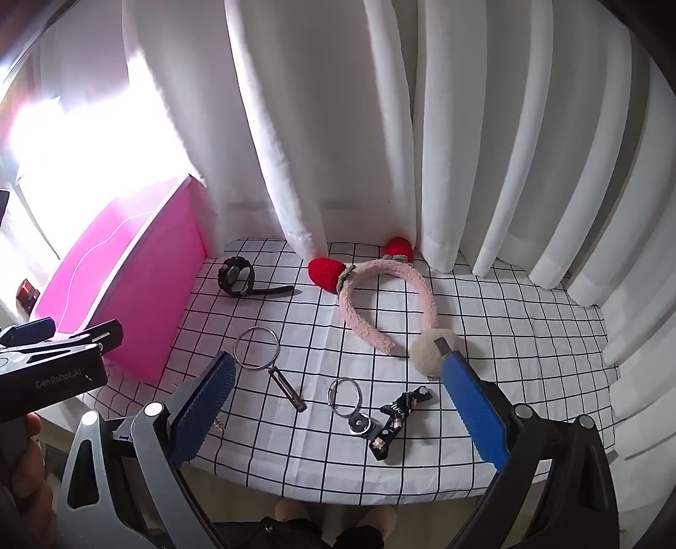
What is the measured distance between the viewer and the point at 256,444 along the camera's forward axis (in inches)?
10.82

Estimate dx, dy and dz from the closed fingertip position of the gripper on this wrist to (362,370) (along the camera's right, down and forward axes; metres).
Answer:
(0.031, 0.076, 0.212)

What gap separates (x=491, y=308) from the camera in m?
0.388

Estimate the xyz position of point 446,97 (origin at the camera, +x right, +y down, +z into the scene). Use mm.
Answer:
(125, -220, 221)

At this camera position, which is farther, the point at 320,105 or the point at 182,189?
the point at 182,189

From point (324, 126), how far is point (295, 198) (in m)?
0.118

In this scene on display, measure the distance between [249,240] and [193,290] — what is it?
0.536 feet

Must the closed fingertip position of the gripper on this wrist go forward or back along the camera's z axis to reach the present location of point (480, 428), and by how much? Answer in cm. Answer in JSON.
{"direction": "back", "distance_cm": 6.0}

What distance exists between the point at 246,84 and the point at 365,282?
35.3 cm

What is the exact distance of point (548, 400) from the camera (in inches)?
10.68

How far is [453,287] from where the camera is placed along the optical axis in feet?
1.380

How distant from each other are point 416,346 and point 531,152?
0.314 metres

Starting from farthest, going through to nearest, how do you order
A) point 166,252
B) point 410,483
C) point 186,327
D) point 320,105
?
point 186,327, point 166,252, point 320,105, point 410,483

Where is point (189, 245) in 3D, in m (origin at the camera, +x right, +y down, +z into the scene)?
(-0.277, -0.079, 0.421)

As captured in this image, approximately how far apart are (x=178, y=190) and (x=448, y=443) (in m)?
0.538

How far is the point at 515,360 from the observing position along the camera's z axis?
0.324 meters

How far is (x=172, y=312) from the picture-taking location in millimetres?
372

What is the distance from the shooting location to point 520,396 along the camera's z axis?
28.6 cm

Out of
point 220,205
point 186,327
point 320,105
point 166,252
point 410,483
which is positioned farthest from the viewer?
point 220,205

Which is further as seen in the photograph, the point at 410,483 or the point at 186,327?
the point at 186,327

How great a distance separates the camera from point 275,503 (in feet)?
2.360

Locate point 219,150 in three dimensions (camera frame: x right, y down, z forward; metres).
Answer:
(-0.210, -0.243, 0.379)

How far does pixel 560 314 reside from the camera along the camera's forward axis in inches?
14.27

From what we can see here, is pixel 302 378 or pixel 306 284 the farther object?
pixel 306 284

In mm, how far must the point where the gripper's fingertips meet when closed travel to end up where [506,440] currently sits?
89

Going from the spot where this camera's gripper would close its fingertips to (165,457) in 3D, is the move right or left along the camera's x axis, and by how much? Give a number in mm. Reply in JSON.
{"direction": "left", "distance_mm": 47}

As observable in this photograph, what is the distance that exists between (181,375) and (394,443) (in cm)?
32.5
